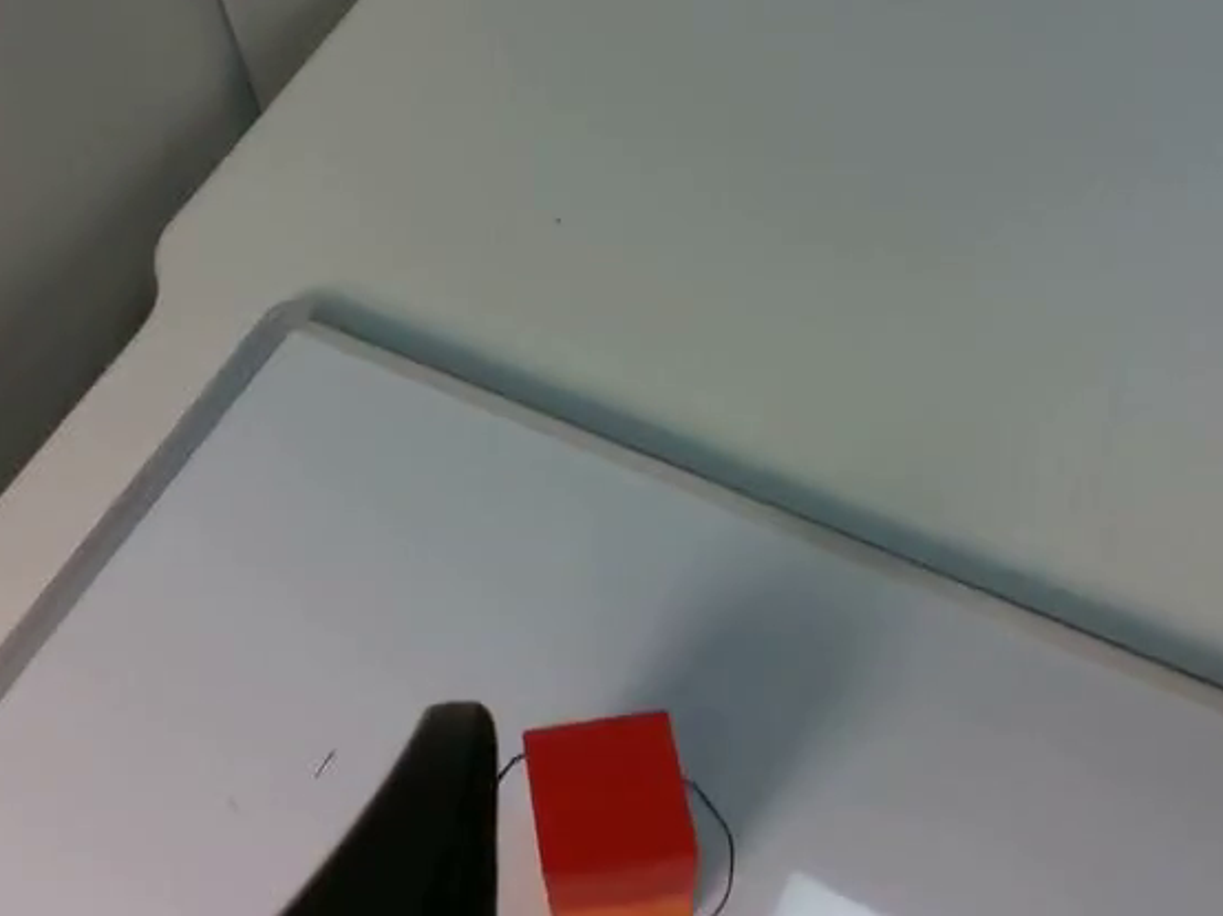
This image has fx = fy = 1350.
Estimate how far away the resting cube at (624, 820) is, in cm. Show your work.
Physical size ≈ 4.9 cm
Edges: (538, 833), (689, 811)
Size in pixels = √((689 - 538)² + (833 - 811)²) = 153 px
Distance = focal length × physical size / size in pixels = 1350 × 4.9 / 153 = 43.2 cm
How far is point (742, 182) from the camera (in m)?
0.72
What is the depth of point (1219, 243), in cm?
67.8
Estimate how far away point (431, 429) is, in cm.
63.8
